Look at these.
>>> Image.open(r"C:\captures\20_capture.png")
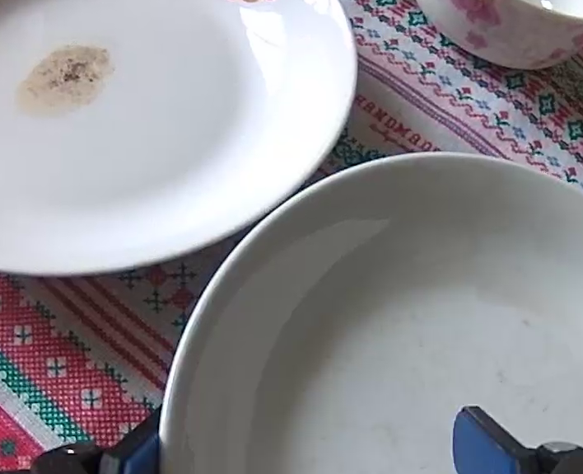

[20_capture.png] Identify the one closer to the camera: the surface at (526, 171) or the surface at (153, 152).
The surface at (526, 171).
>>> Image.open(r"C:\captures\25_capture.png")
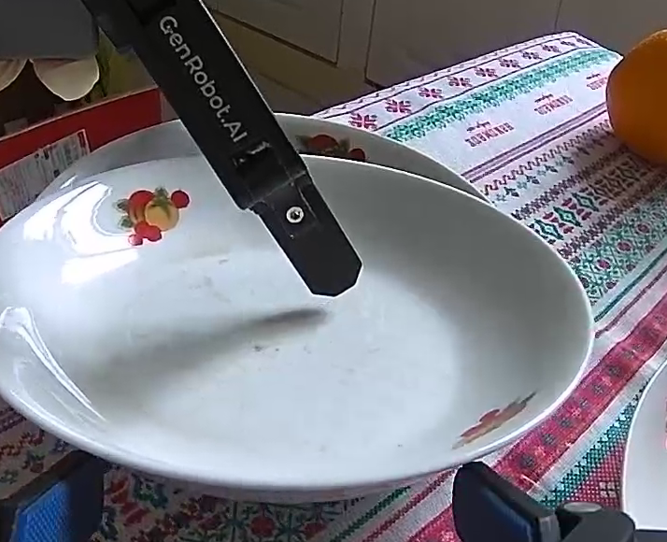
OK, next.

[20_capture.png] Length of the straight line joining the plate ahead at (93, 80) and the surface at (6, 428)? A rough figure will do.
13 cm.
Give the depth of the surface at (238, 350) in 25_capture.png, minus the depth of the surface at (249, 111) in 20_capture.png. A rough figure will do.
-5 cm.
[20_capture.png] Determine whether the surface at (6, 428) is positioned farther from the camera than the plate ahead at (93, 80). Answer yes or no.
No.
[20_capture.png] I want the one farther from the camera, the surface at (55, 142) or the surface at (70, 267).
The surface at (55, 142).
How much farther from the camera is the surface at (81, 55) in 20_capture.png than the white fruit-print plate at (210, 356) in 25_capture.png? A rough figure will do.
5 cm.
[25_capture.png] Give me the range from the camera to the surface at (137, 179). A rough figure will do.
20 cm.
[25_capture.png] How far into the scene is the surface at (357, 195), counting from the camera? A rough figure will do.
21 cm.
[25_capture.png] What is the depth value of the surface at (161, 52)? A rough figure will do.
15 cm.
